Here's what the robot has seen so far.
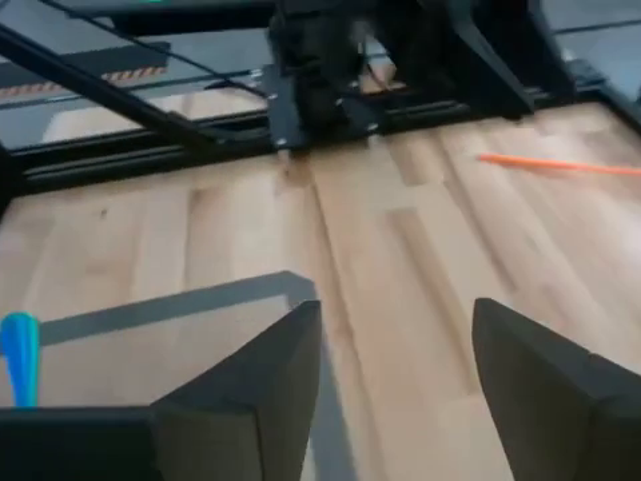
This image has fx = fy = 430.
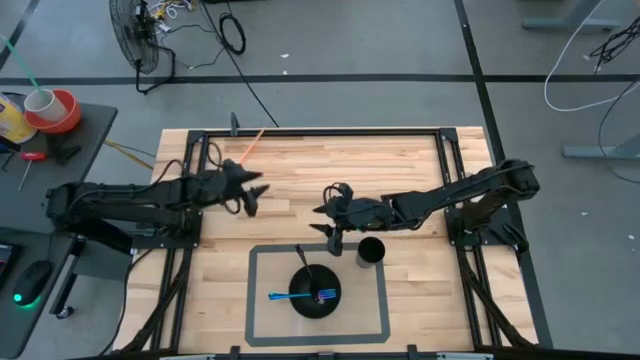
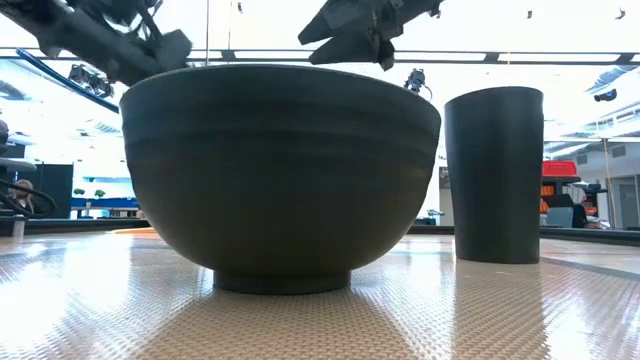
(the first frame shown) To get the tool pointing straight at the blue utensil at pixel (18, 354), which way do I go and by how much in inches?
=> left: 7.8 inches, then down: 3.3 inches
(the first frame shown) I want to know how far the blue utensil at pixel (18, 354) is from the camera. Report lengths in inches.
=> 9.3 inches
